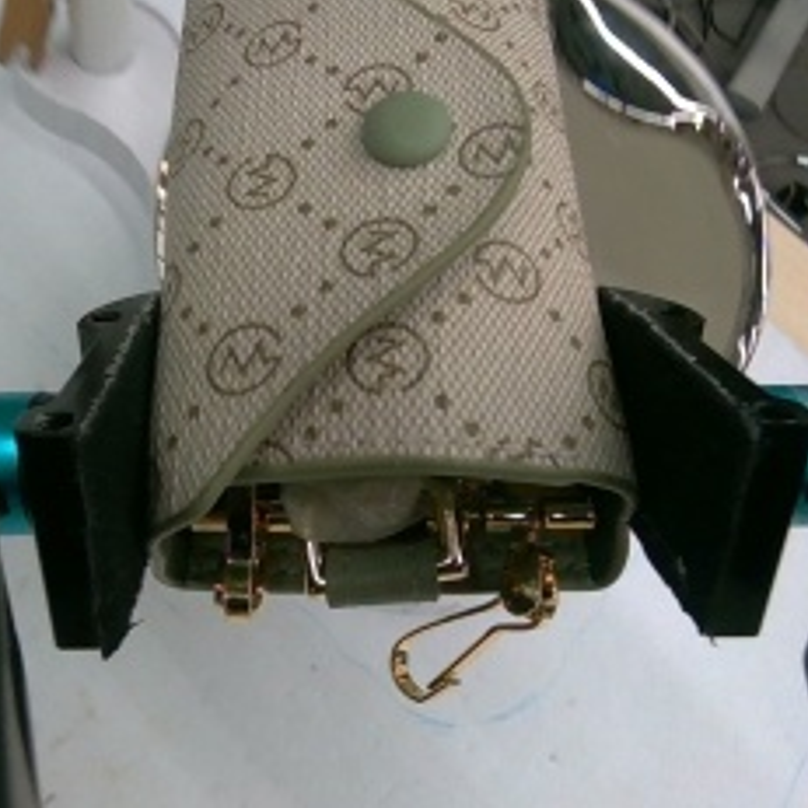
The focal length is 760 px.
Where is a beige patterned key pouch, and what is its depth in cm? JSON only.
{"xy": [386, 369], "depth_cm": 8.9}
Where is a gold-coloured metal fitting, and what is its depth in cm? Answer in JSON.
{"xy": [529, 585], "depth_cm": 9.2}
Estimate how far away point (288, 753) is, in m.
0.191
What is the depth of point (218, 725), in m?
0.190
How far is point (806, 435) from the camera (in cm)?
7.3
